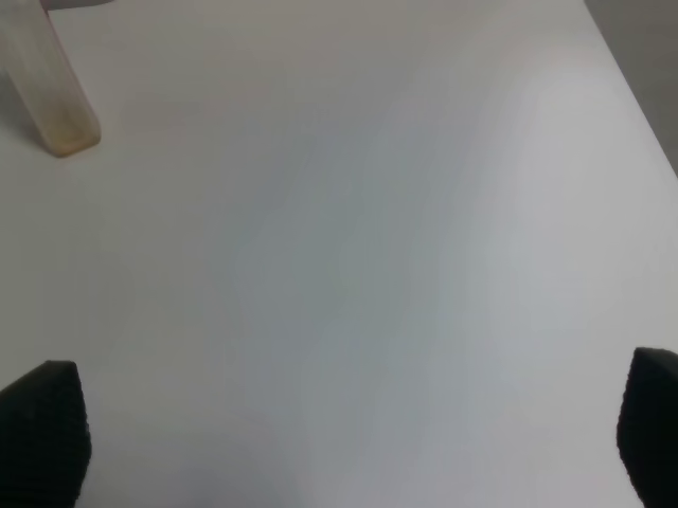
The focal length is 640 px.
| depth of the surface at (436,94) (millimeters) | 556 |
| depth of the surface at (229,227) (millimeters) | 458 |
| depth of the surface at (130,134) (millimeters) | 514 |
| depth of the surface at (18,104) (millimeters) | 531 |
| depth of the surface at (350,84) (millimeters) | 562 |
| depth of the surface at (166,23) (millimeters) | 610 |
| viewer distance to the surface at (180,19) (millimeters) | 614 |
